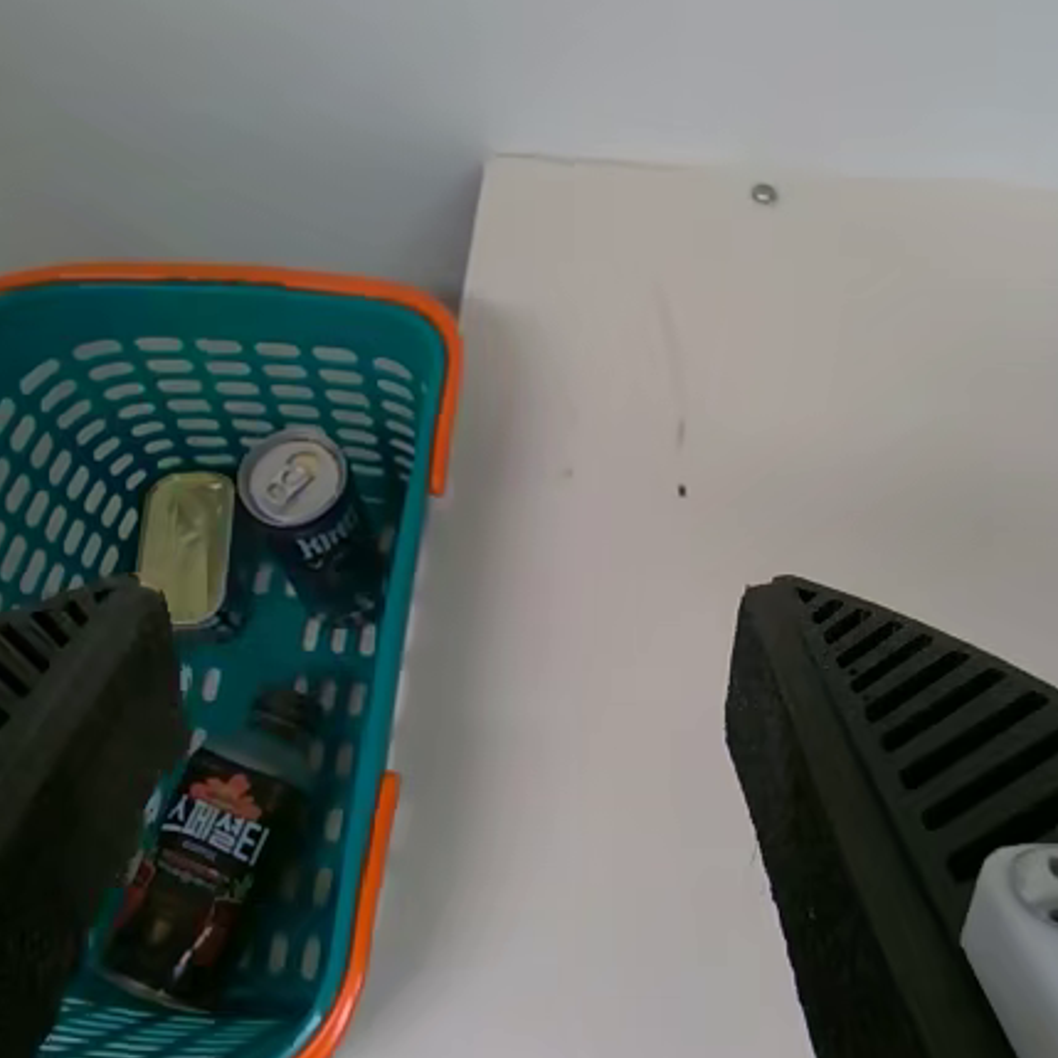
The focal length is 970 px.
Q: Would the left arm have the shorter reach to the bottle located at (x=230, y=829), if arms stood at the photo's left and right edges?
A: yes
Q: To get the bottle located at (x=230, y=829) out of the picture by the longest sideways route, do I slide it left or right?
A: right
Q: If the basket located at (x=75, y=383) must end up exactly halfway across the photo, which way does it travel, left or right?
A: right
